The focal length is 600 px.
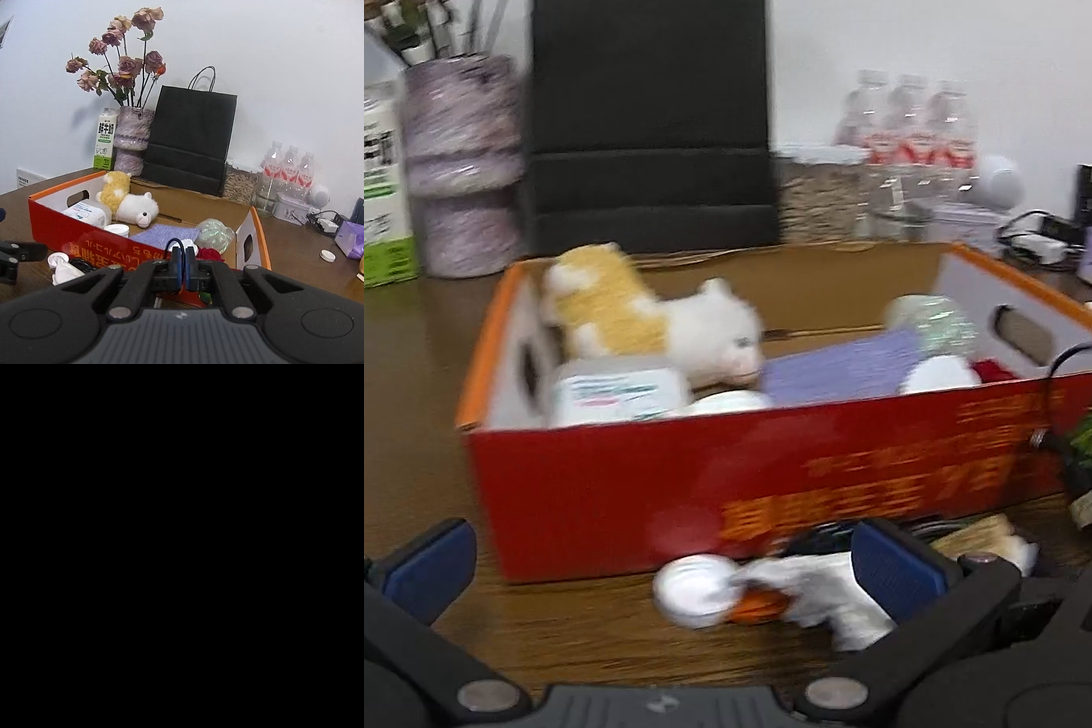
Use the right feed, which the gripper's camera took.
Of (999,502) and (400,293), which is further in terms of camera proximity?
(400,293)

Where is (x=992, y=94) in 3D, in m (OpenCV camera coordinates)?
(0.392, -0.387, 0.738)

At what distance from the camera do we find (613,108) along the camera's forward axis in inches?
22.24

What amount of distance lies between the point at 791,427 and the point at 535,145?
1.604ft

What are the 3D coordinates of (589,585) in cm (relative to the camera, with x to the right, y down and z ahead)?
(-5.3, 8.6, 21.5)

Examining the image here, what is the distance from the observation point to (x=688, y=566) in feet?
0.693

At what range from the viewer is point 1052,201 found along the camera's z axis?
827 mm

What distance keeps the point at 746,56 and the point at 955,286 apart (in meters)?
0.326

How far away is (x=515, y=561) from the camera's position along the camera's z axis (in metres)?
0.204

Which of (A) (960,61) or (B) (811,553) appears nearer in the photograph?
(B) (811,553)

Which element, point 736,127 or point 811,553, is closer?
point 811,553

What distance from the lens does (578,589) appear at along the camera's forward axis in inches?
8.39

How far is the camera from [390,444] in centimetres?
29.8

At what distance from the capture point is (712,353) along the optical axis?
34.6 centimetres

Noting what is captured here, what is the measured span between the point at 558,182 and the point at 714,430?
472 millimetres

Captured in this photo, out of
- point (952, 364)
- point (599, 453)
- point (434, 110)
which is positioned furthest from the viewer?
point (434, 110)

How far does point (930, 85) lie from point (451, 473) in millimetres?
745

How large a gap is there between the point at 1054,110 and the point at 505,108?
782mm

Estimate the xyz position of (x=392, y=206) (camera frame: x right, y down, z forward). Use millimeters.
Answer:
(-366, -179, 565)

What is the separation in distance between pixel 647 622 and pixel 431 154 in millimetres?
531

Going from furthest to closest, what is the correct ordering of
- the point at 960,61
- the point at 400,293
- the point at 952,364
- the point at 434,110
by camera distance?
1. the point at 960,61
2. the point at 400,293
3. the point at 434,110
4. the point at 952,364

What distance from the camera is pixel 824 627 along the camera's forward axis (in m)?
0.200

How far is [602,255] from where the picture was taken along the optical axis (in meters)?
0.352
